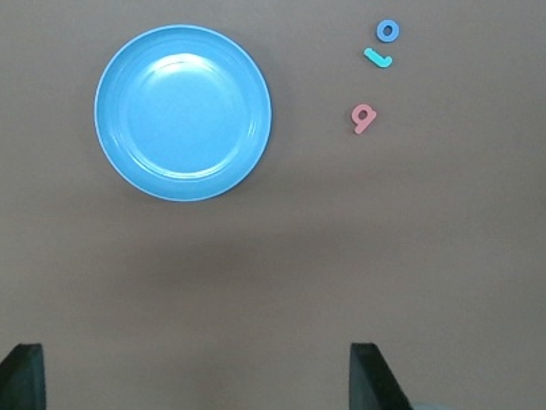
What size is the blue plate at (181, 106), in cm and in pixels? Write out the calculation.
Physical size ≈ 19.7 cm
Edges: (95, 113), (270, 113)
Apparent size = 270 − 95 = 175 px
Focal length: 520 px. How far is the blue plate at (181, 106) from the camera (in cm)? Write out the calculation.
Depth = focal length × physical size / apparent size = 520 × 19.7 / 175 = 58.5 cm
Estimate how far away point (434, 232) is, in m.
0.628
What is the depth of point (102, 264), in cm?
63.6
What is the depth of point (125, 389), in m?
0.666
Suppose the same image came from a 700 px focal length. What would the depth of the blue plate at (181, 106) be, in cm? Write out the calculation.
Depth = focal length × physical size / apparent size = 700 × 19.7 / 175 = 78.8 cm
